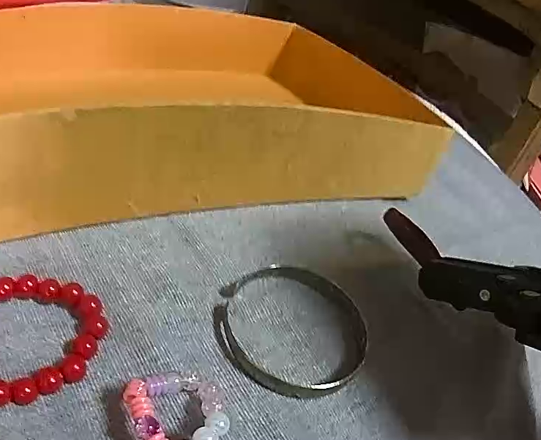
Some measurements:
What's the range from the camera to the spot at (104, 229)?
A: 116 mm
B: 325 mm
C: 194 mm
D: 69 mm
C
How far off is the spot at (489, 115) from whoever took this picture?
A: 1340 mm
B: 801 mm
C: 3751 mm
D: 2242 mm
B
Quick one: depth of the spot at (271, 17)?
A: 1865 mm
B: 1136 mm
B
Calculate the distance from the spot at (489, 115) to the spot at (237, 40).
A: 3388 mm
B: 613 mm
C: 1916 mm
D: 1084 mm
B
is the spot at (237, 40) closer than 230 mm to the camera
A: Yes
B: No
B
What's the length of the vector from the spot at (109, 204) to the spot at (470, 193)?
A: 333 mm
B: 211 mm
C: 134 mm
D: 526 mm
A
